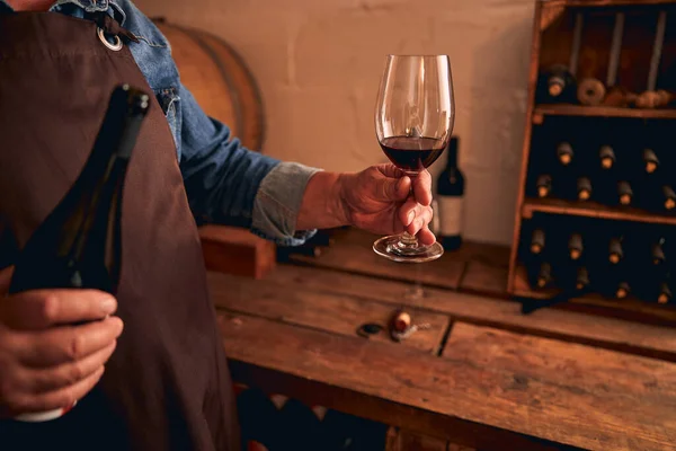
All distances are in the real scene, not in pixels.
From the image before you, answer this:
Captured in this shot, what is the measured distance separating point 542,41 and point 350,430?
4.44ft

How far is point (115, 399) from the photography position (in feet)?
2.29

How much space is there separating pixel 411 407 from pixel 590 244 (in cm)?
83

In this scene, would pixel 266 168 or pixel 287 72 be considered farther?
pixel 287 72

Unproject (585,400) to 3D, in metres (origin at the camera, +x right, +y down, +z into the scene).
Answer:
(0.49, 0.35, 0.99)

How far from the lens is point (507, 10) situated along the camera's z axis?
1.60 meters

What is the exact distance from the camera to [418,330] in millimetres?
1246

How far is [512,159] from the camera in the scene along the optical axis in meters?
1.72

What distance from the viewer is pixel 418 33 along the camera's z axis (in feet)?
5.65

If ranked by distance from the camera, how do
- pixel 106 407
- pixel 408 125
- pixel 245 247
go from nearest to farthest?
pixel 106 407 < pixel 408 125 < pixel 245 247

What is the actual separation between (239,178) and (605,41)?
3.98 feet

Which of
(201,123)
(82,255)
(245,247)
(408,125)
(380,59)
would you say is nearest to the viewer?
(82,255)

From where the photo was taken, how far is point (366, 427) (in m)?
1.54

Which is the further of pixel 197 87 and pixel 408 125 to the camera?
pixel 197 87

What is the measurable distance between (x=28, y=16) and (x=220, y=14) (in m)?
1.52

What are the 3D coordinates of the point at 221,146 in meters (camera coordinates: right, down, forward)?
(-0.25, -0.17, 1.08)

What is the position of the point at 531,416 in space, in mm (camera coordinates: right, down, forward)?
(368, 364, 945)

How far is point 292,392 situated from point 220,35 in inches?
60.6

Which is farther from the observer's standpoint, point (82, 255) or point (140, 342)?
point (140, 342)

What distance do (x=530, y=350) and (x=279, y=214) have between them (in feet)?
2.20

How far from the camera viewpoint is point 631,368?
3.64 ft

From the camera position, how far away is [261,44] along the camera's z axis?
1.97 metres

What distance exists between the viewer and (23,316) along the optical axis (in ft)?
1.49
